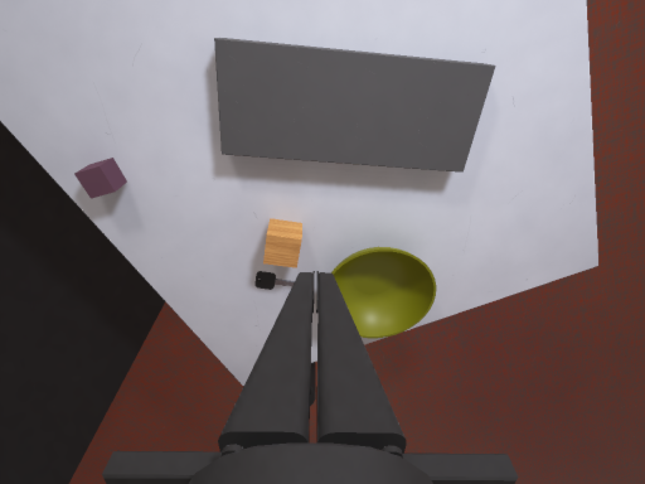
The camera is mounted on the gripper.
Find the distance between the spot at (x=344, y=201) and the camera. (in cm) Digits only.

39.6

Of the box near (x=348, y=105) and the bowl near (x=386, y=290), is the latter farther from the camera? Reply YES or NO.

YES

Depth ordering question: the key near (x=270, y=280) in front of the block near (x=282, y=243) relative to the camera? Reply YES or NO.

NO

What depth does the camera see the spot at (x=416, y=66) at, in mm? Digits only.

305

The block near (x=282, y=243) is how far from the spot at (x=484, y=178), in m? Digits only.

0.234

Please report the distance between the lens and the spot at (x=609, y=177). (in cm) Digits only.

110.0

